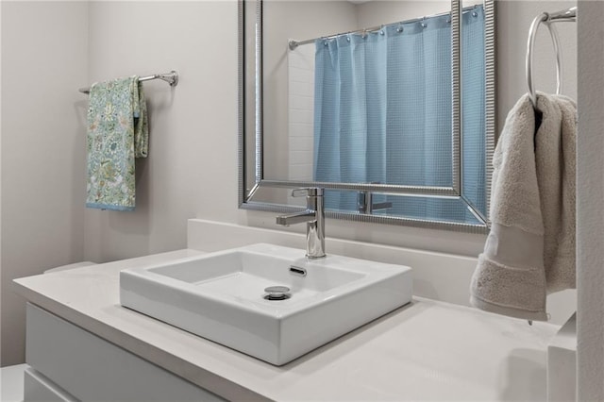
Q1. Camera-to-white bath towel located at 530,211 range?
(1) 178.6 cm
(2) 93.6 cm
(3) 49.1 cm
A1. 2

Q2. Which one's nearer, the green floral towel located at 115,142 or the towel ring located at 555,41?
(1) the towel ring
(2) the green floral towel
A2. 1

